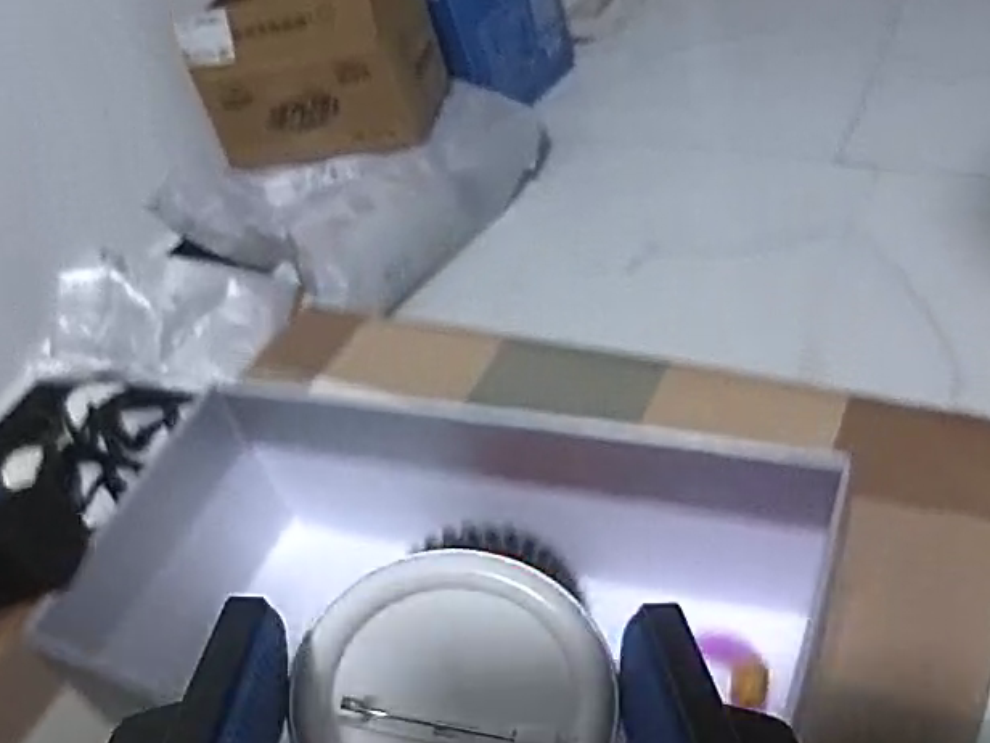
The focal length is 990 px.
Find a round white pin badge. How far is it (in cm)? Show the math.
Pixel: (457, 711)
Endpoints: (294, 705), (613, 705)
Size in the image = 613 - 294 = 319 px
True size: about 3.8 cm
Distance = focal length * true size / size in the image = 990 * 3.8 / 319 = 11.8 cm
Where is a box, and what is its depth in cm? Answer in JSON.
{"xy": [175, 510], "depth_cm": 27.2}
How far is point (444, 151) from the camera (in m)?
1.142
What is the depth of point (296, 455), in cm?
29.1
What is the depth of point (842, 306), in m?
0.936
